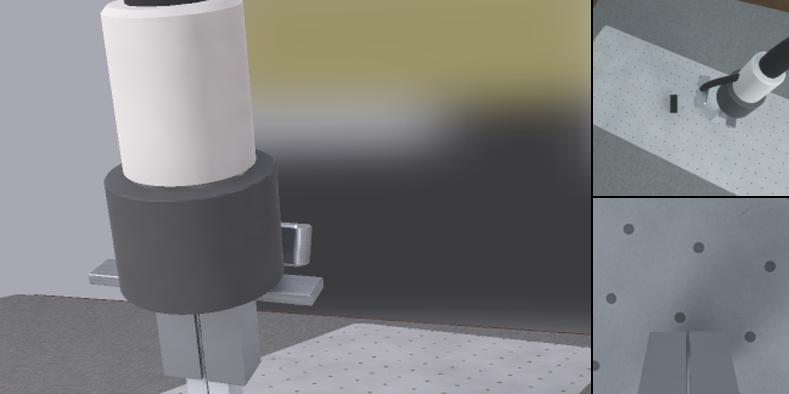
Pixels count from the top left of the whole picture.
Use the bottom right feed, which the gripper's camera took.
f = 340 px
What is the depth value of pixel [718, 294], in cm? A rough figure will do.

11

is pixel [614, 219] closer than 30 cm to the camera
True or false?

true

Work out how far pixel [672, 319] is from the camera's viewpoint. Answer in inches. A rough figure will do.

4

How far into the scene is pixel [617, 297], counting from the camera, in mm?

113

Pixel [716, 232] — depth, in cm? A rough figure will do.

11

